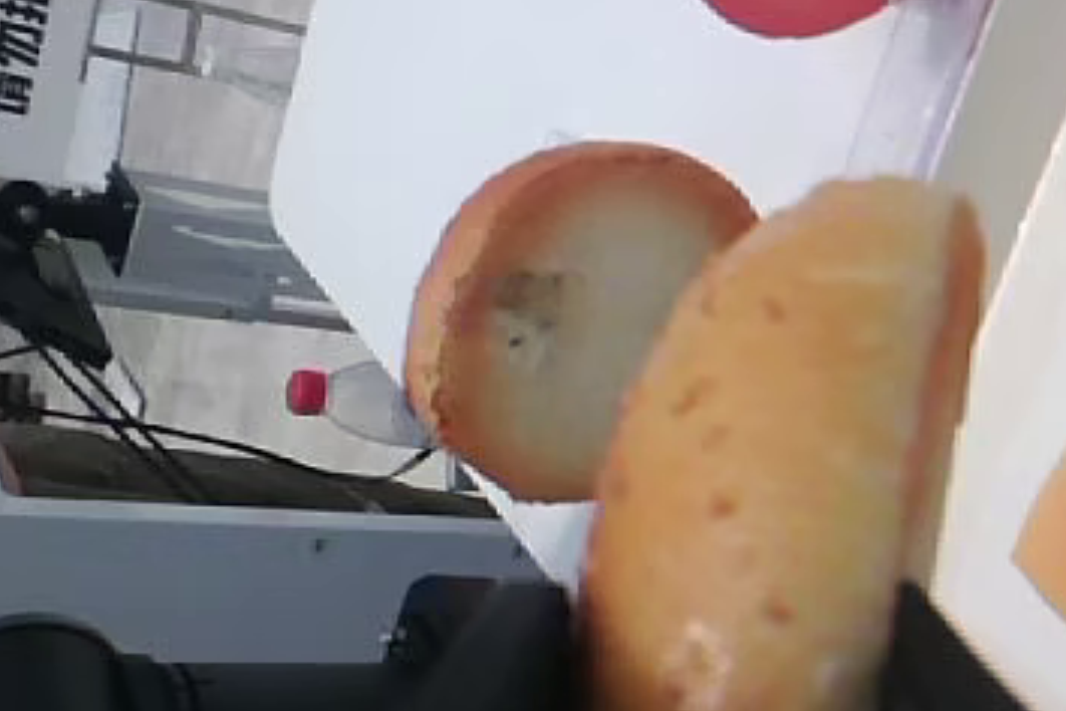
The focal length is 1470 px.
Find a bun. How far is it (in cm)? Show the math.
Location: (558, 272)
Opposite edges: (461, 456), (647, 146)
Apparent size = sqrt((647 - 461)^2 + (456 - 146)^2) = 362 px
Real size ≈ 8.5 cm
Depth = focal length * real size / apparent size = 1470 * 8.5 / 362 = 34.5 cm
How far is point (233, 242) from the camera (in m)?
1.181
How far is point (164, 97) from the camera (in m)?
3.465
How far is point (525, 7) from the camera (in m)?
0.526
